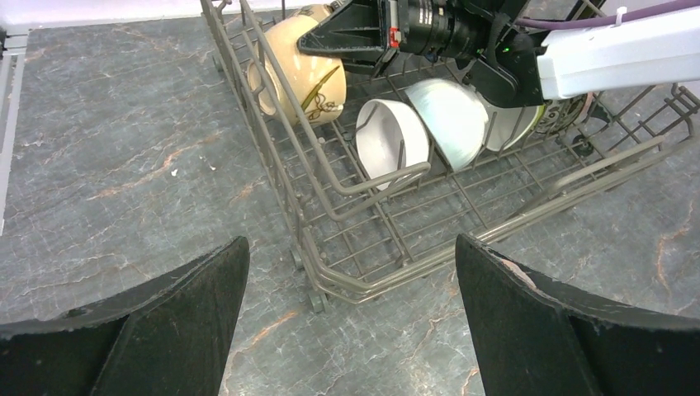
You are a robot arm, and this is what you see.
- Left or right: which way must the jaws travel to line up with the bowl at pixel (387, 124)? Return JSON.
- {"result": "right"}
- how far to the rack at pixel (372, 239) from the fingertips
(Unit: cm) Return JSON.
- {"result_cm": 30.0}
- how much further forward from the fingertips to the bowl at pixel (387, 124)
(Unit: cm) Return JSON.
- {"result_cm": 25.5}
